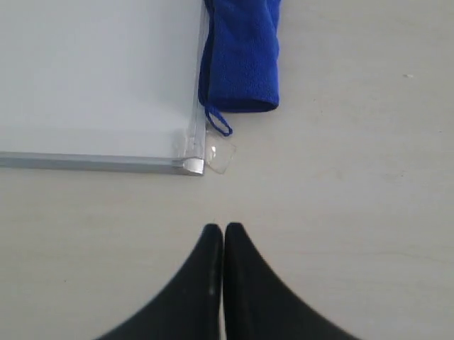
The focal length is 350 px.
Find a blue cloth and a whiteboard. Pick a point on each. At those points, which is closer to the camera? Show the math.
Blue cloth: pixel (238, 81), depth ≈ 32.5 cm
Whiteboard: pixel (98, 74), depth ≈ 37.8 cm
Compare the depths: 32.5 < 37.8
Closer to the camera: blue cloth
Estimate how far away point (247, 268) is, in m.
0.087
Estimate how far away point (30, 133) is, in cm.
36.8
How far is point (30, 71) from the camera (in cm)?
38.8
